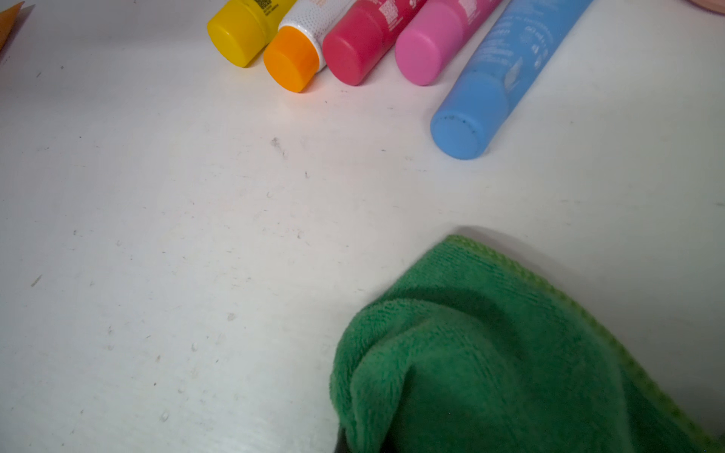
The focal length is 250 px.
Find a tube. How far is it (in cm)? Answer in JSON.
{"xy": [527, 33], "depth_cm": 11.7}
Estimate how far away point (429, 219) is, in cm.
11.8
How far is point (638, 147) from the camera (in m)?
0.113
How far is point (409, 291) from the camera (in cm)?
10.1
